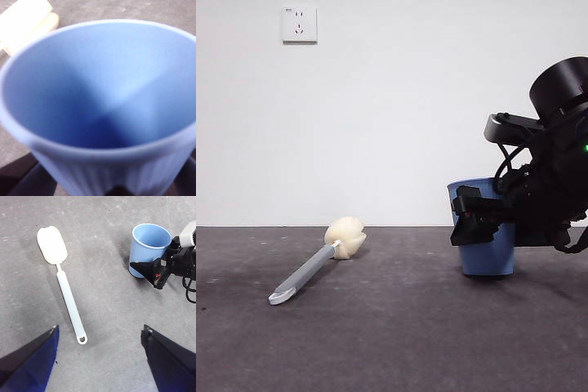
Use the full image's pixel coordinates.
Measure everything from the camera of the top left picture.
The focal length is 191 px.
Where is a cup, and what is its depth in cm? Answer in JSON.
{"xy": [112, 85], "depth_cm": 11.3}
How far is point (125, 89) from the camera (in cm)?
11.4
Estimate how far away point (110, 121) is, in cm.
12.9
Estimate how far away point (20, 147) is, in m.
0.165
